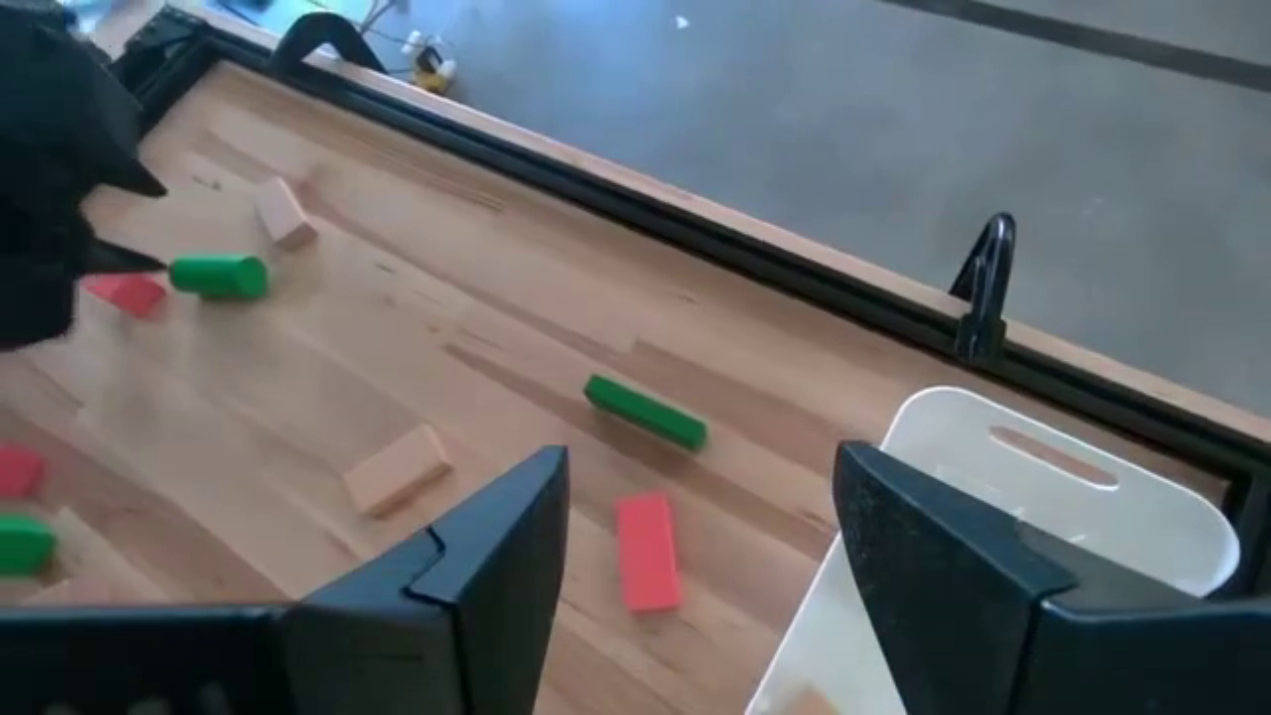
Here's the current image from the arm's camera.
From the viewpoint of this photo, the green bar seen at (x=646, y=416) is 15 in away.
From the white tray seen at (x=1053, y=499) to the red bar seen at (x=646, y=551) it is 8 in.
